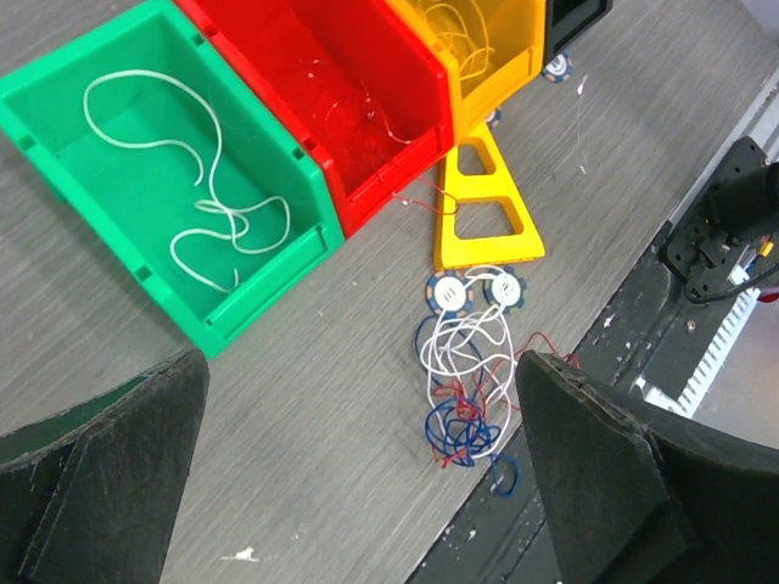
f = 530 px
Input: How far is the red plastic bin at pixel (331, 60) in front of your fingers, counting only the gripper's forward direction?
Output: 33.1 cm.
Input: Project the fingertip-to-green tray at pixel (130, 191) vector onto the approach axis: how long is it?
Output: 19.8 cm.
Input: Is the gripper going to be short of the yellow plastic bin at pixel (481, 35) even after moving 70 cm in the direction it points? Answer yes or no.
Output: No.
Input: Could you tell me how far to the left or right the green tray at pixel (130, 191) is from the fingers?
Output: Left by 16.4 cm.
